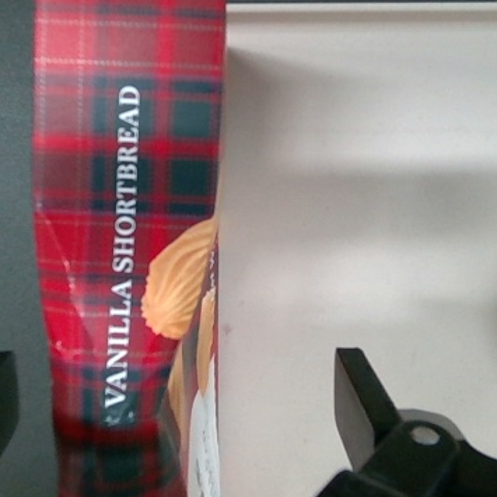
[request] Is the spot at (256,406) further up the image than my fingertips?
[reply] no
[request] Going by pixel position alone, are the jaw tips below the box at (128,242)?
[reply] yes
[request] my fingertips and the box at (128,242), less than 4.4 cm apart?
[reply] no
